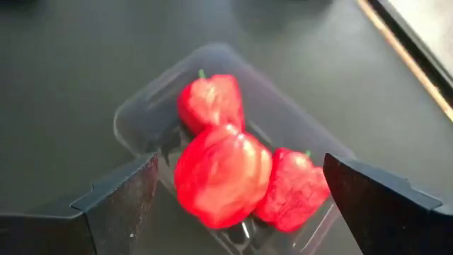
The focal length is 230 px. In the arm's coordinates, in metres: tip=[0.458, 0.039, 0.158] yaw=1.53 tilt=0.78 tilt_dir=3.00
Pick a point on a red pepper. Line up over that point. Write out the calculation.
Red pepper: pixel (224, 166)
Going straight down, the gripper lands at: (232, 188)
Offset right in the image ≈ -0.007 m
Offset up in the image ≈ 0.016 m
Image right, in the arm's axes = (cos(yaw), sin(yaw)) = (cos(1.53), sin(1.53)) = (0.041, 0.999)
Image up, in the arm's axes = (-sin(yaw), cos(yaw)) = (-0.999, 0.041)
Move = offset right × image right + offset up × image up = -0.007 × (0.041, 0.999) + 0.016 × (-0.999, 0.041) = (-0.016, -0.006) m
Target = tip + move = (0.458, 0.039) + (-0.016, -0.006) = (0.442, 0.033) m
Length of the move = √((-0.016)² + (-0.006)²) = 0.017 m
Lined up before moving (within 0.02 m)? 0.017 < 0.02, so yes
